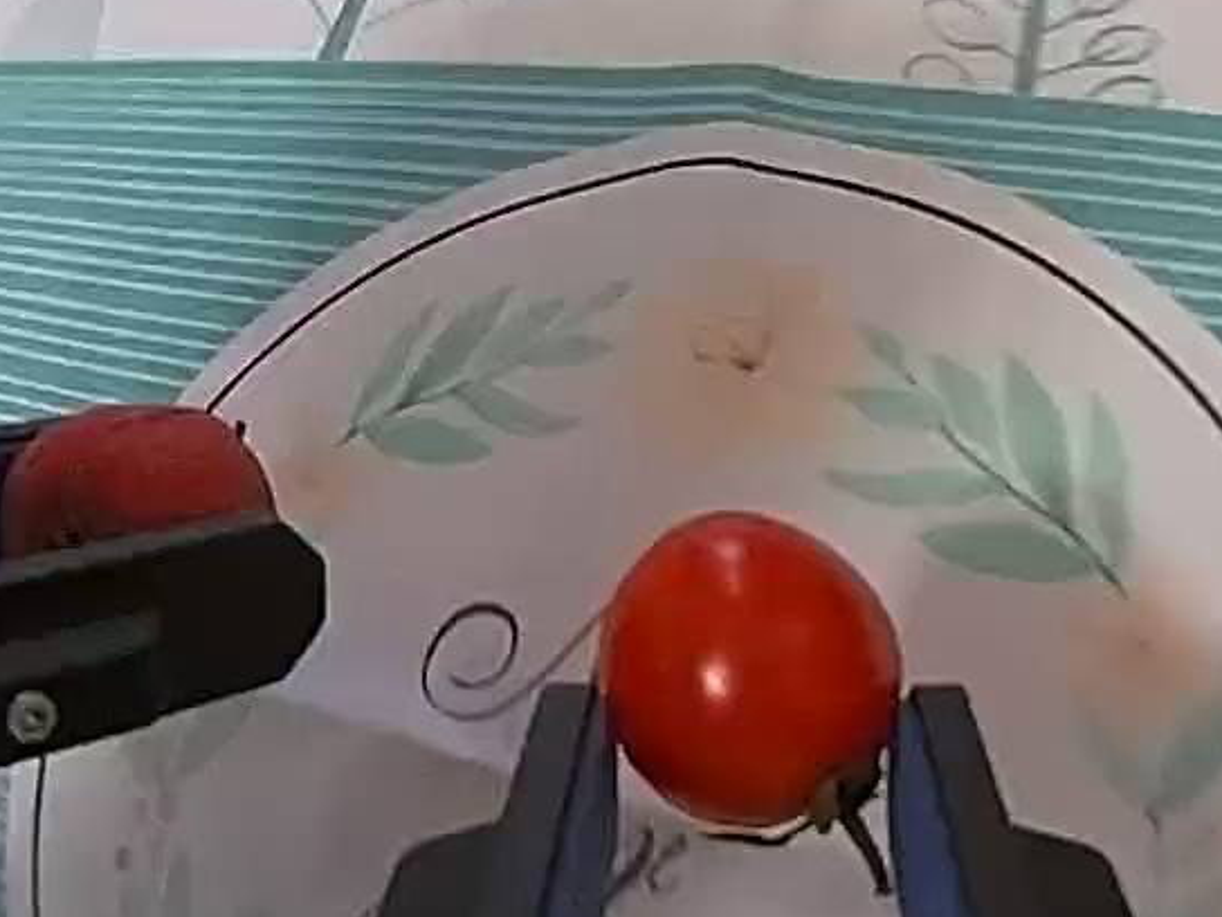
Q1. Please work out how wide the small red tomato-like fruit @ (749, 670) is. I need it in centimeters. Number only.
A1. 2.6

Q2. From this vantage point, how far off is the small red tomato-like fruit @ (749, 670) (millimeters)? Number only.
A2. 110

